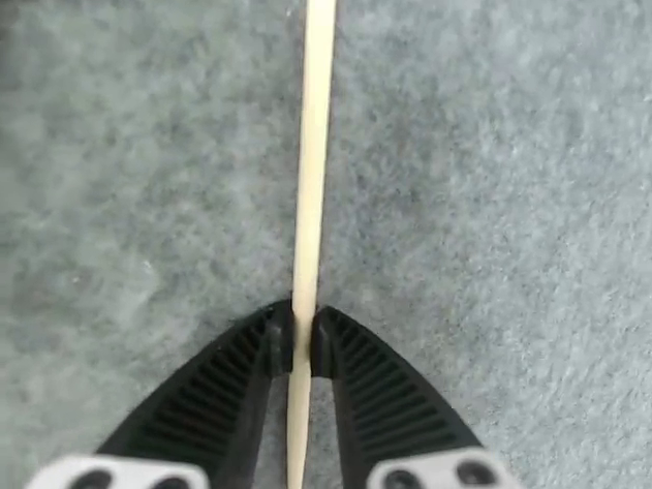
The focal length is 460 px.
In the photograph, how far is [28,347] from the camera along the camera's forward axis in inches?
4.05

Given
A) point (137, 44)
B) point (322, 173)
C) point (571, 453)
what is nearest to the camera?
point (137, 44)

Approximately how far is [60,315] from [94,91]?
4.9 cm

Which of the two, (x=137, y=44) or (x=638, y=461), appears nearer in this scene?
(x=137, y=44)

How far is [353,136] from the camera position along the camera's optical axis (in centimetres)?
12.3

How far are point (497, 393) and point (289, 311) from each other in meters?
0.098

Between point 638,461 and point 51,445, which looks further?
point 638,461

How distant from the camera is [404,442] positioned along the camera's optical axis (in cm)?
8.5

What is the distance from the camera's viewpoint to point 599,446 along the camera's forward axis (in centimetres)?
20.6

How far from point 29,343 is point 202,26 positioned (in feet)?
0.255

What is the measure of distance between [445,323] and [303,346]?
0.054 metres

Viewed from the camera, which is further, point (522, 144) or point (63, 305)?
point (522, 144)

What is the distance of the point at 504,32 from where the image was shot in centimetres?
13.3

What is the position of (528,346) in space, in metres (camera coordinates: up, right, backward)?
(-0.038, 0.076, -0.173)

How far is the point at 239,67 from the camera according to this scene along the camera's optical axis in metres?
0.106

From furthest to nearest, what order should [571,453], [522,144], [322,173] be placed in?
[571,453]
[522,144]
[322,173]

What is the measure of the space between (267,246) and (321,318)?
0.023m

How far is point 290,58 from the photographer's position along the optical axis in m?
0.110

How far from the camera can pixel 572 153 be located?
0.506 feet

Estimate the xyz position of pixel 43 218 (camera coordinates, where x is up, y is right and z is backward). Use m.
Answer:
(0.005, -0.058, -0.098)

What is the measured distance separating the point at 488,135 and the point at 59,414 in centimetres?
13.6

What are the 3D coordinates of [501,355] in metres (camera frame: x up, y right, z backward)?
(-0.040, 0.064, -0.169)

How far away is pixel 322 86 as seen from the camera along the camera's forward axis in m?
0.109
